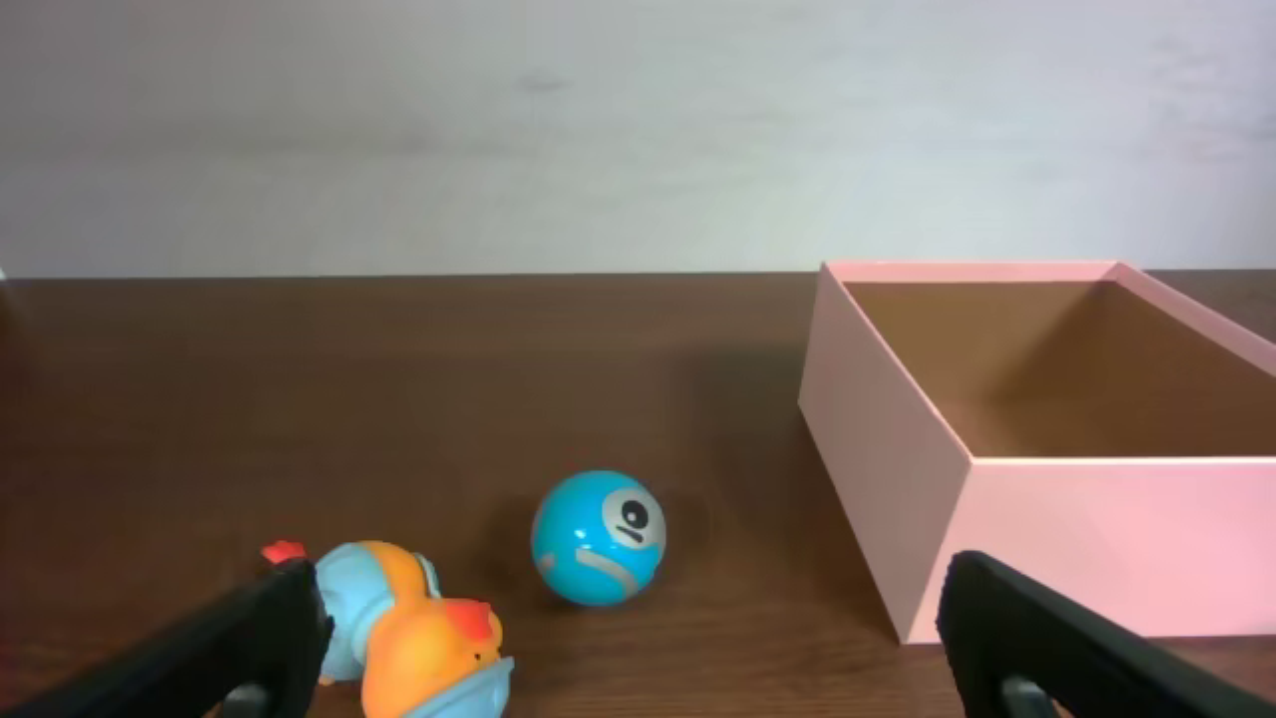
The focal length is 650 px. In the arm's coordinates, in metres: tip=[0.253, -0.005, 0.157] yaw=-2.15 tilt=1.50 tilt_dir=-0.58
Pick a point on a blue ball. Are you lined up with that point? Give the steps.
Blue ball: at (601, 517)
Where the gripper would land if it went straight down: below the picture
Gap right in the picture ≈ -0.014 m
Gap up in the picture ≈ 0.129 m
Picture right, in the arm's axes = (cos(yaw), sin(yaw)) = (cos(-2.15), sin(-2.15)) = (-0.547, -0.837)
Picture up, in the arm's axes = (-sin(yaw), cos(yaw)) = (0.837, -0.547)
Move = gap right · picture right + gap up · picture up = -0.014 · (-0.547, -0.837) + 0.129 · (0.837, -0.547) = (0.116, -0.059) m
Target = tip + move = (0.253, -0.005) + (0.116, -0.059) = (0.369, -0.064) m
Distance to move = √(0.116² + (-0.059)²) = 0.130 m
Lined up (within 0.02 m)? 0.130 ≥ 0.02, so no
